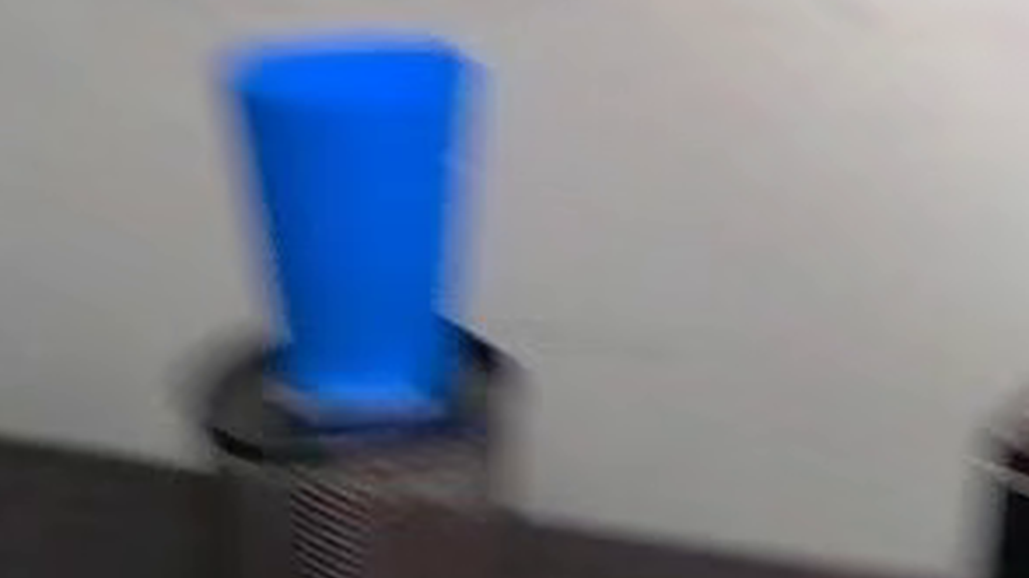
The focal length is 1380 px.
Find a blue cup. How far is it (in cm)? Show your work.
Pixel: (351, 117)
Endpoints: (264, 229), (453, 229)
Apparent size = 453 − 264 = 189 px
Real size ≈ 4.5 cm
Distance = focal length × real size / apparent size = 1380 × 4.5 / 189 = 32.9 cm
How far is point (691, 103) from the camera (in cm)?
67.5
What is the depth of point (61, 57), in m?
0.80
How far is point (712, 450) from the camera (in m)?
0.73
